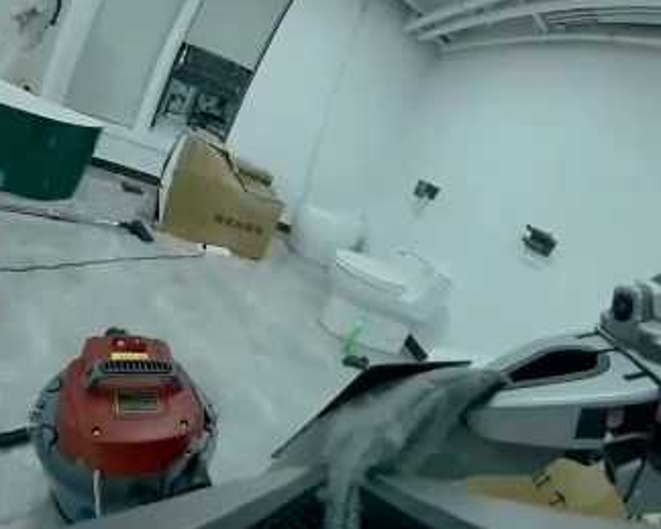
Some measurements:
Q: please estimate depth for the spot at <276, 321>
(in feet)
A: 5.3 feet
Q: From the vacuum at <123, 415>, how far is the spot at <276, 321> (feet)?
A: 4.3 feet
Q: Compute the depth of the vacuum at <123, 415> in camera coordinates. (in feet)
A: 1.1 feet
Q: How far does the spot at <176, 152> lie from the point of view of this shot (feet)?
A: 5.9 feet
